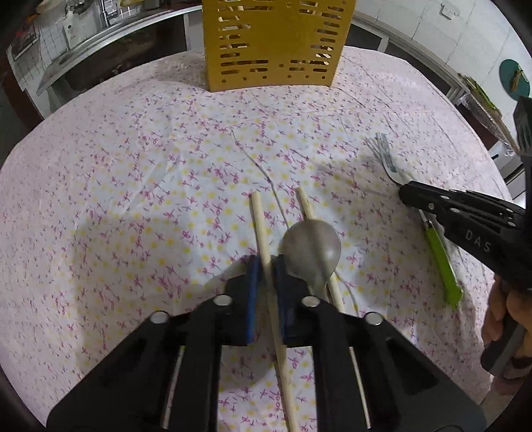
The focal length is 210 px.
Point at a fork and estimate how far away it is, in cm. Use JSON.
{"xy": [381, 150], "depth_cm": 17.6}
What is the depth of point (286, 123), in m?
0.173
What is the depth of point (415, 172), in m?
0.170
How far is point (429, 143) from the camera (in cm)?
19.7
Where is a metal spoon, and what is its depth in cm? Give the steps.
Location: (311, 243)
Opposite edges: (282, 248), (337, 264)
Apparent size = sqrt((337 - 282)^2 + (264 - 248)^2) = 57 px
Real size: about 3.6 cm
Distance from the camera = focal length * real size / apparent size = 210 * 3.6 / 57 = 13.3 cm
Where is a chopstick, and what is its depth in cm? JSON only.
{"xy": [261, 236], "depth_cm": 12.9}
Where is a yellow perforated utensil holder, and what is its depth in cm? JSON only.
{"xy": [257, 42], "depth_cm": 15.0}
